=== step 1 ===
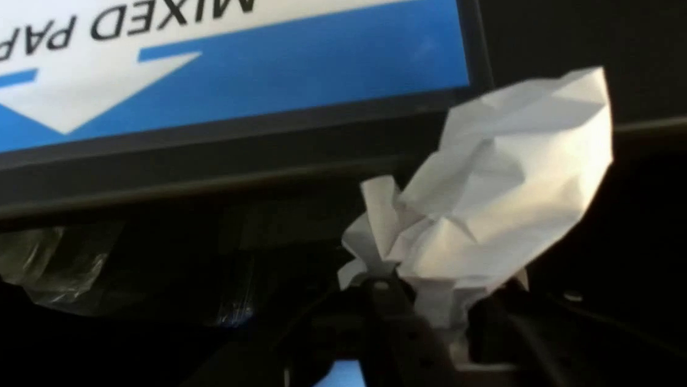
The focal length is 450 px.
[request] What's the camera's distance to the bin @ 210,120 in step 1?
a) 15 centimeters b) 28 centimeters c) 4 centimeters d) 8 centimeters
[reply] a) 15 centimeters
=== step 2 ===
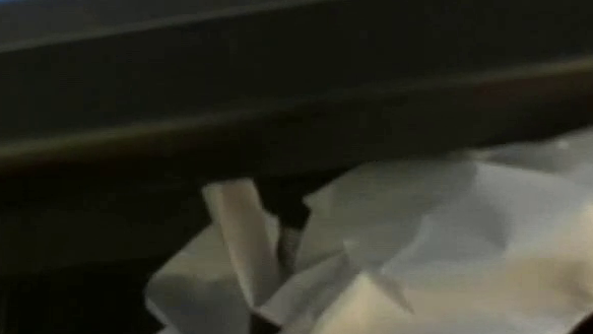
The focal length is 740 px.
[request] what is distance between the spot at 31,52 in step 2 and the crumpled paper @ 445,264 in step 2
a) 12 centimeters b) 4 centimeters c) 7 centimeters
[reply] c) 7 centimeters
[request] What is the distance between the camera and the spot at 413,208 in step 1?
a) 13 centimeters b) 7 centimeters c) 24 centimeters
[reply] a) 13 centimeters
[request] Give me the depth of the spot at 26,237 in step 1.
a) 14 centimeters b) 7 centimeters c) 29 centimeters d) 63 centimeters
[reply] c) 29 centimeters
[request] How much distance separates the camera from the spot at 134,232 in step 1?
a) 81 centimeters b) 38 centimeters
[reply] b) 38 centimeters
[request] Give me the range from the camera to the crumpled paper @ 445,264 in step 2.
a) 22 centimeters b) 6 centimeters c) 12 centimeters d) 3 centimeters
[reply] c) 12 centimeters
